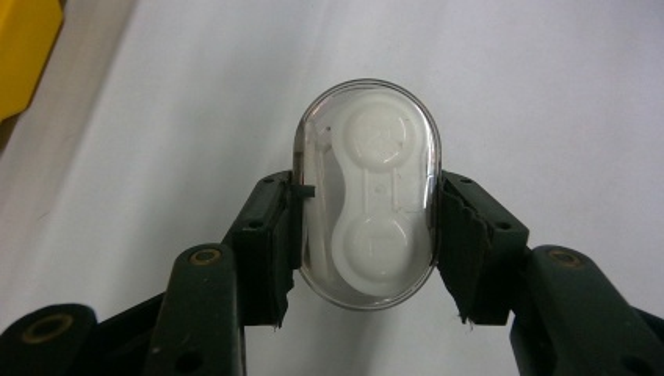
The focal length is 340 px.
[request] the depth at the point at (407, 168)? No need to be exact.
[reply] 8 cm.
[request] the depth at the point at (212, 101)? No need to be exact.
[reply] 16 cm.
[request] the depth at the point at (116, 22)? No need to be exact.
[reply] 17 cm.
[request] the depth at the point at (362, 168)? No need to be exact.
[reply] 8 cm.
